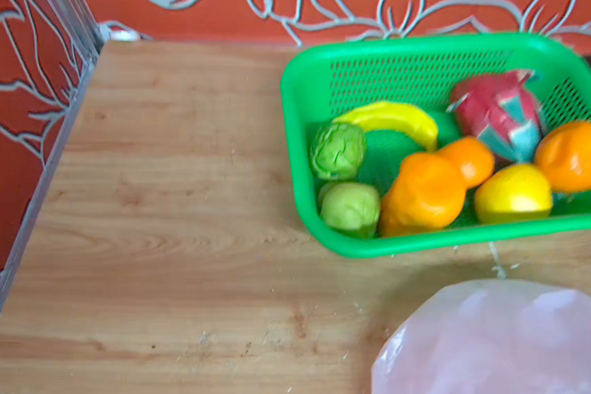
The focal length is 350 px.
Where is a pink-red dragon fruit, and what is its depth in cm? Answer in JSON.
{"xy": [495, 107], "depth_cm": 42.5}
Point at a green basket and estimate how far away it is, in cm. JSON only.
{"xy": [336, 77], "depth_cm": 45.5}
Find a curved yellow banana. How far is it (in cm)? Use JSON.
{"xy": [381, 116], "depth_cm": 47.8}
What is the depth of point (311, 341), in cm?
37.6
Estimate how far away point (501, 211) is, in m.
0.384
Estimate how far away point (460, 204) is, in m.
0.337
